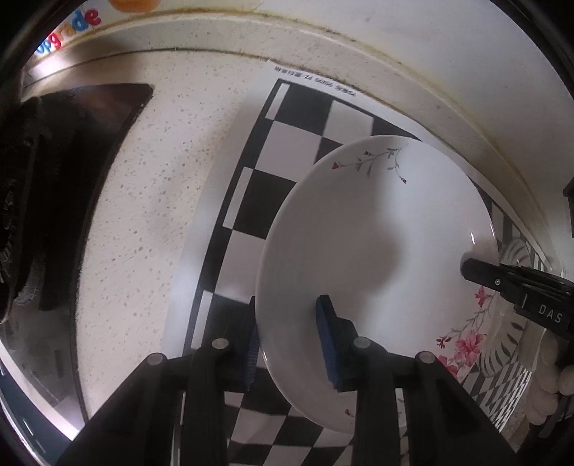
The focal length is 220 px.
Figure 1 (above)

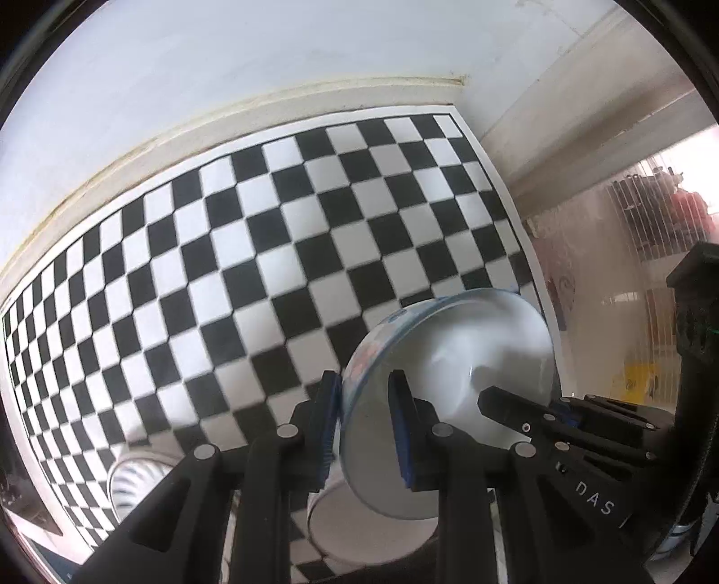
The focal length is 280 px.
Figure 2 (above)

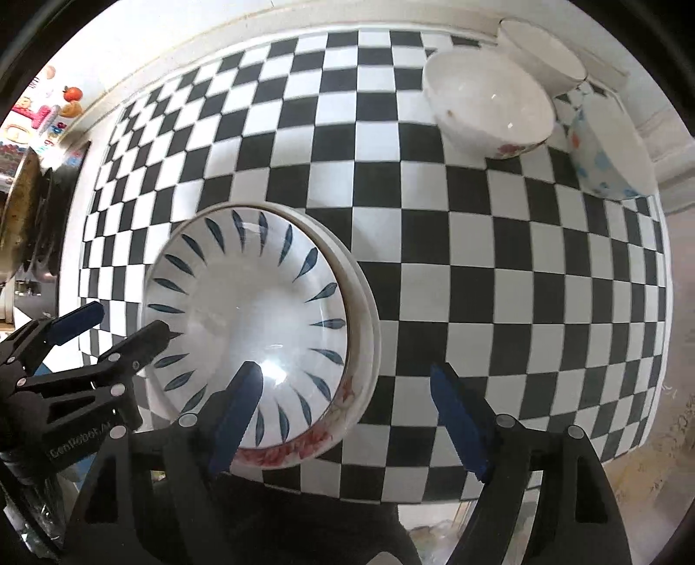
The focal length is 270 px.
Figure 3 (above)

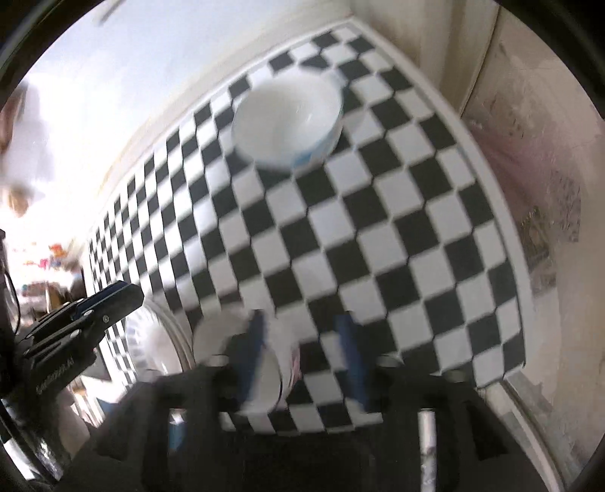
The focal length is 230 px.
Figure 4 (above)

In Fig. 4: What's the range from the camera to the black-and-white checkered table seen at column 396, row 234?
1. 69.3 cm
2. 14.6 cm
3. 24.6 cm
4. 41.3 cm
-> 3
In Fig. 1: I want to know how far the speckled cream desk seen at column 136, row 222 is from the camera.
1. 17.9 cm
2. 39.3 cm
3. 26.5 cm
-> 1
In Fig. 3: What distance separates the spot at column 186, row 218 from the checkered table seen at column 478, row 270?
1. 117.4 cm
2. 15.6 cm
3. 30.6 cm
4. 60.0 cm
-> 3
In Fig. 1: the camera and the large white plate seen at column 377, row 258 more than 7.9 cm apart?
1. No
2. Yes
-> 2
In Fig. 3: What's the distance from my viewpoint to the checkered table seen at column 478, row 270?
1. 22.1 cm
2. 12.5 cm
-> 1
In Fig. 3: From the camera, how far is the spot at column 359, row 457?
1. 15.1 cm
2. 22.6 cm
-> 2
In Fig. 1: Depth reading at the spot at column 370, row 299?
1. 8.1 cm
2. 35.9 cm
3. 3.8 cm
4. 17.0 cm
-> 4
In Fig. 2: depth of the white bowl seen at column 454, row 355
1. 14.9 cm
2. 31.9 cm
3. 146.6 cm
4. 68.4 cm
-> 1
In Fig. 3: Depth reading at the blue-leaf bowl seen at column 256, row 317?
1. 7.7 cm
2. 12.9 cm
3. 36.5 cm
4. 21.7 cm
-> 4
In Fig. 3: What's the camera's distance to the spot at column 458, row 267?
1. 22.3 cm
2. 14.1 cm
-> 1
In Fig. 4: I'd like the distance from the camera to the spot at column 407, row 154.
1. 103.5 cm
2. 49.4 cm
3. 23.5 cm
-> 3
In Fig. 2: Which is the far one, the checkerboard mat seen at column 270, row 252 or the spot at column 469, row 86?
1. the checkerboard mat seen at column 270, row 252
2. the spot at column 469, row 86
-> 2
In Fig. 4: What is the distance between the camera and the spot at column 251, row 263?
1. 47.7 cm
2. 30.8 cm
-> 2
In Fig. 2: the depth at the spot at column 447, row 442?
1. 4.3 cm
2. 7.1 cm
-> 2
